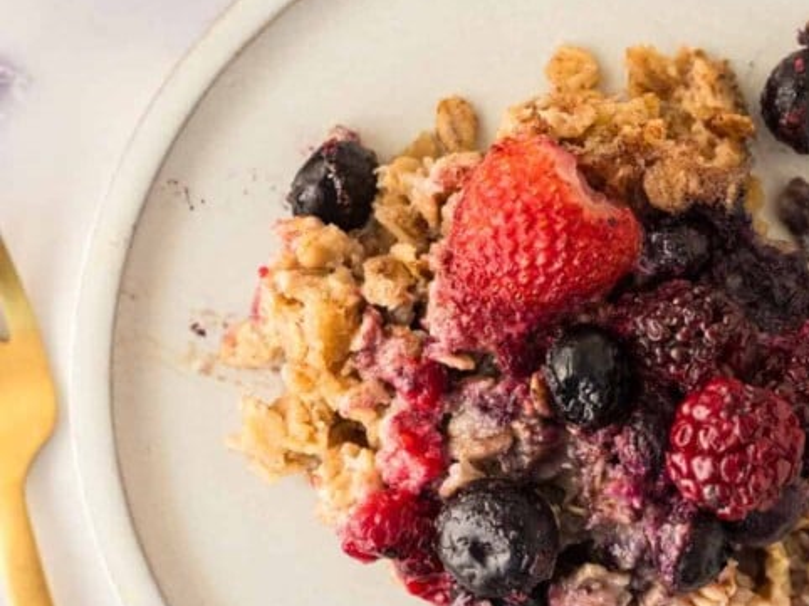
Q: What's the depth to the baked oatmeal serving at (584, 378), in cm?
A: 35.4 cm
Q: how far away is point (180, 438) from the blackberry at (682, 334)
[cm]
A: 9.7 cm
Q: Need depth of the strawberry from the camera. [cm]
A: 35.5 cm
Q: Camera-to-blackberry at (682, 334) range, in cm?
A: 35.7 cm
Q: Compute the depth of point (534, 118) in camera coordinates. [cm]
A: 38.5 cm
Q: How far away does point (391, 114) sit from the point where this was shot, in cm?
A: 40.5 cm
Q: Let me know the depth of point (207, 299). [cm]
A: 40.5 cm
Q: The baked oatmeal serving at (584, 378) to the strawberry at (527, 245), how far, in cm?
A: 2.2 cm
